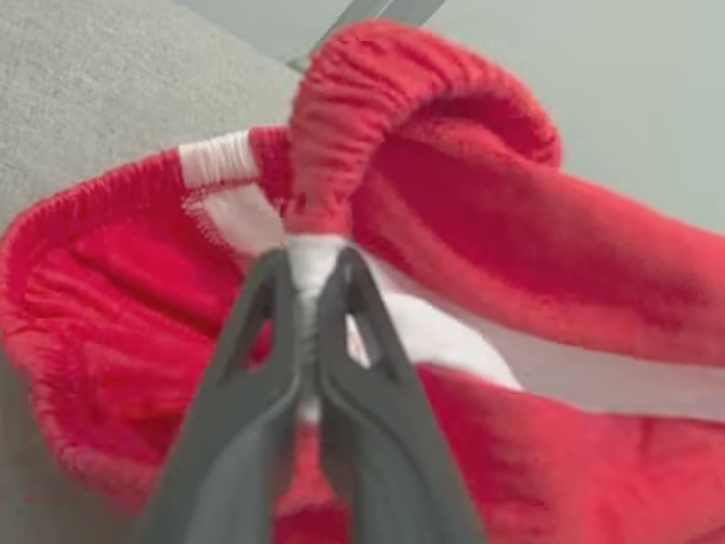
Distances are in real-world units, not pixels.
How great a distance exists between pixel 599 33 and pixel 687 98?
148mm

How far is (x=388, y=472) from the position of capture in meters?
0.074

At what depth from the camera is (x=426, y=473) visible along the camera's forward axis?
0.241 feet

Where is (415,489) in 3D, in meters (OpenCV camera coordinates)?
(0.005, 0.020, 0.072)

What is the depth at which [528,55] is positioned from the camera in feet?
2.624

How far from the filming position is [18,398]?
0.180 metres

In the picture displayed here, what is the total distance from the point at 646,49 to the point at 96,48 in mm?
679

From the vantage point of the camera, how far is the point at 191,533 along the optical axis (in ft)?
0.212

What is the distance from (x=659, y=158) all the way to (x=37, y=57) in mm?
816

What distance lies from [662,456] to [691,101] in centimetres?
80.6

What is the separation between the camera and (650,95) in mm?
861

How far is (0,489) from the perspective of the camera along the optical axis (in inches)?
6.53

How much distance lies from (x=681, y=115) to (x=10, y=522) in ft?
2.870

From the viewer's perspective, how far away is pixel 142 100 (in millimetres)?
286

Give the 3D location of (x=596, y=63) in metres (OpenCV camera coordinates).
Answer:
(0.247, -0.221, 0.820)

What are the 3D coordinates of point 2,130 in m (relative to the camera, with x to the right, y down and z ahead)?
(-0.111, -0.044, 0.226)

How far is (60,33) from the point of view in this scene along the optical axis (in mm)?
277
